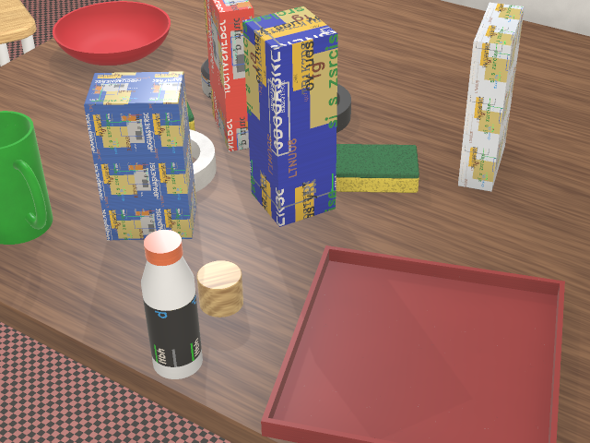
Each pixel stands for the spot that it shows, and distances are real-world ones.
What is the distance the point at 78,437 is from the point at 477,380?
120.2 centimetres

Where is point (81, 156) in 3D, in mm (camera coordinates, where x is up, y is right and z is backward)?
(75, -247, -1105)

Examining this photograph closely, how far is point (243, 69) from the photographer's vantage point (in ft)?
3.44

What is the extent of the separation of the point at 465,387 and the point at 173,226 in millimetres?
339

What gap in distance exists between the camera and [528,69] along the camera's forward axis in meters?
1.25

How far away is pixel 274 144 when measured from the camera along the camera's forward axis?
3.073 feet

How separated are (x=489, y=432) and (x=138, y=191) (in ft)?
1.33

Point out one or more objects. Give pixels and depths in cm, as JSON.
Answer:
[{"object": "box", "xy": [142, 153], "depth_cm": 91.5}]

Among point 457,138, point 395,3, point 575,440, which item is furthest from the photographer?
point 395,3

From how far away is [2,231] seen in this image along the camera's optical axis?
0.97m

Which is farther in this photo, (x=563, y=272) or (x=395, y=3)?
(x=395, y=3)

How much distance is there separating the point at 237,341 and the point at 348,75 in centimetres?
50.3

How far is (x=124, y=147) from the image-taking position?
0.91m

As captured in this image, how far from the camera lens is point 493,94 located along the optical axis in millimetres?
967

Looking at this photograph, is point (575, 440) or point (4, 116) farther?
point (4, 116)

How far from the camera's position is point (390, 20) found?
1373 millimetres

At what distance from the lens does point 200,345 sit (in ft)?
2.72

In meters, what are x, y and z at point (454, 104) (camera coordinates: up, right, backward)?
(0.144, 0.198, -1.184)
